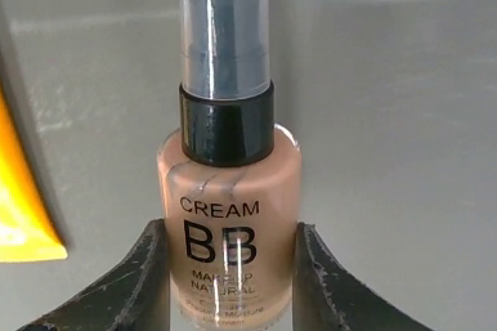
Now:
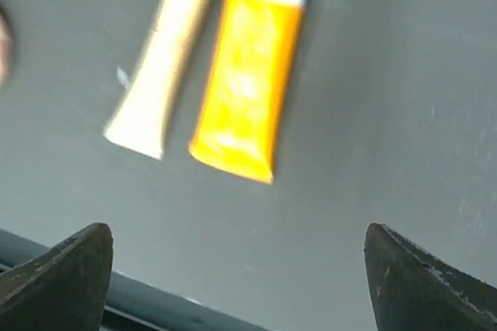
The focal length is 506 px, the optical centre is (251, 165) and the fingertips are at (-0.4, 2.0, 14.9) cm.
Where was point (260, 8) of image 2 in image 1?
out of view
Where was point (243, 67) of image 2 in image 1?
out of view
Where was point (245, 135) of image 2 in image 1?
[11, 222]
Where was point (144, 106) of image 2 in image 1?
out of view
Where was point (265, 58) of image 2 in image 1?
out of view
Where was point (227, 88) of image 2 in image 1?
out of view
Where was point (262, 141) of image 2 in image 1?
[31, 219]
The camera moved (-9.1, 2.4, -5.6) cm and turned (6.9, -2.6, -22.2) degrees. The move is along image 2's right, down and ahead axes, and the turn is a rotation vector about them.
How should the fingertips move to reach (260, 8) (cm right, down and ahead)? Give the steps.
Same point in image 1: out of view, so can't triangulate
Depth ≈ 23.3 cm
Right of the camera = (x − centre x) × depth ÷ focal length = (260 − 251) × 23.3 ÷ 506 = 0.4 cm
Down from the camera = (y − centre y) × depth ÷ focal length = (8 − 165) × 23.3 ÷ 506 = -7.2 cm
Offset = (right, down, depth) − fingertips = (0.4, -7.2, 23.3) − (-0.4, 2.0, 14.9) = (0.8, -9.2, 8.4) cm
Between the fingers? no
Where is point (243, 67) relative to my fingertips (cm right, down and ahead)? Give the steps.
Same point in image 1: out of view, so can't triangulate
Depth ≈ 24.4 cm
Right of the camera = (x − centre x) × depth ÷ focal length = (243 − 251) × 24.4 ÷ 506 = -0.4 cm
Down from the camera = (y − centre y) × depth ÷ focal length = (67 − 165) × 24.4 ÷ 506 = -4.7 cm
Offset = (right, down, depth) − fingertips = (-0.4, -4.7, 24.4) − (-0.4, 2.0, 14.9) = (0.0, -6.7, 9.5) cm
Between the fingers? no
